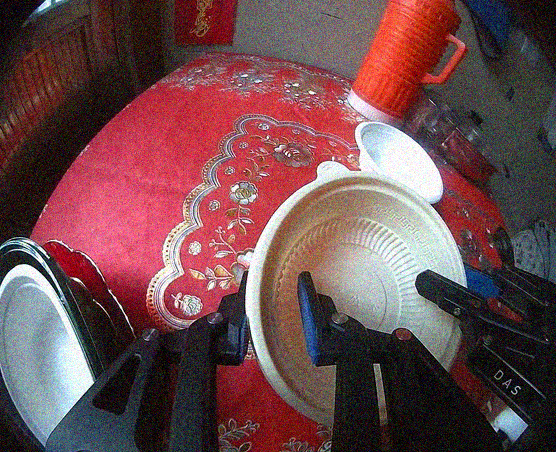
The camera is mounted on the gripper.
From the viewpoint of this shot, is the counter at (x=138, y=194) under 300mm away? yep
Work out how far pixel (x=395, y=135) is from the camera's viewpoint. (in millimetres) roughly 241mm
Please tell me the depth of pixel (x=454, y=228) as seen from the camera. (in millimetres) roughly 235mm
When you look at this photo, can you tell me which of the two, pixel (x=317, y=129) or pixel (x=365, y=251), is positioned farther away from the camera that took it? pixel (x=317, y=129)
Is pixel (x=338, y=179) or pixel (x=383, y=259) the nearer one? pixel (x=338, y=179)
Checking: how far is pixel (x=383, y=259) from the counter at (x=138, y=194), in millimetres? roughly 229mm
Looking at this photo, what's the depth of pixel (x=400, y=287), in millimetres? roughly 135mm
